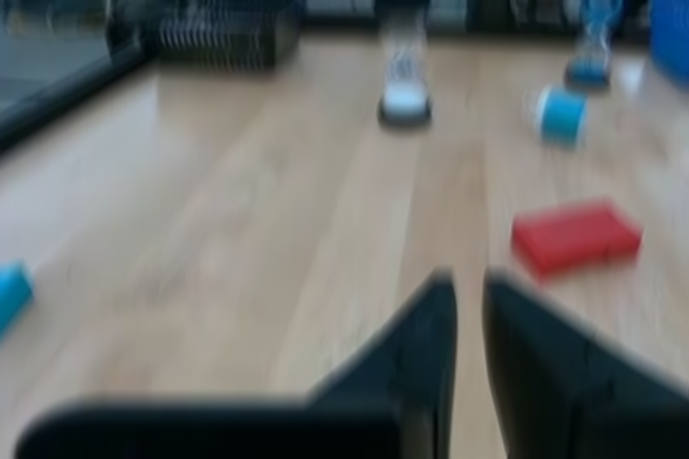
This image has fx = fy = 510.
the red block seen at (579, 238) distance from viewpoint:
27 cm
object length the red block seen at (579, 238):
7 cm
